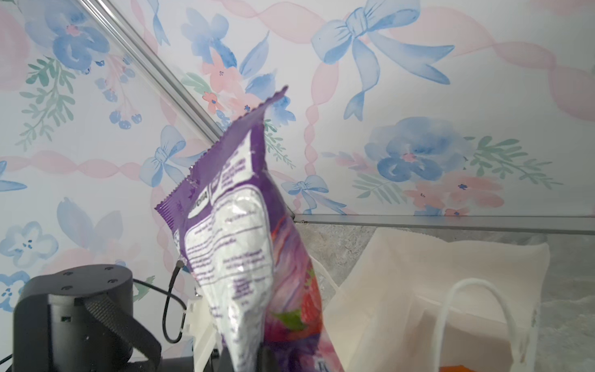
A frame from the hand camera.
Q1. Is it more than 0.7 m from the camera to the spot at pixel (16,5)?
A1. nope

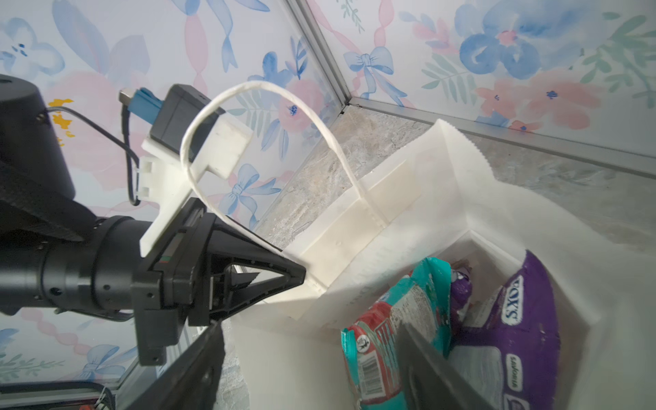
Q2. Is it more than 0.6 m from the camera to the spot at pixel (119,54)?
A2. nope

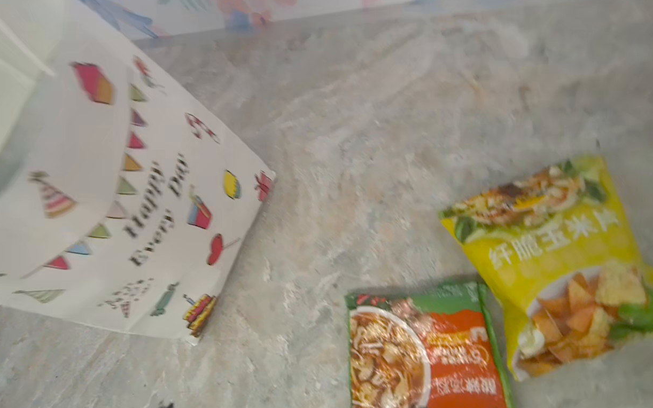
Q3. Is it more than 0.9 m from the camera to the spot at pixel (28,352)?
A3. nope

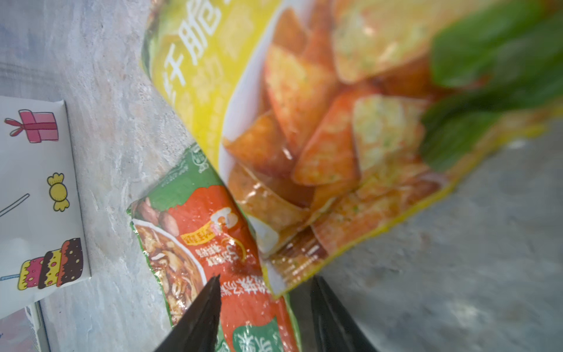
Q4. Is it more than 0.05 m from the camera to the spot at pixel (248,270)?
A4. yep

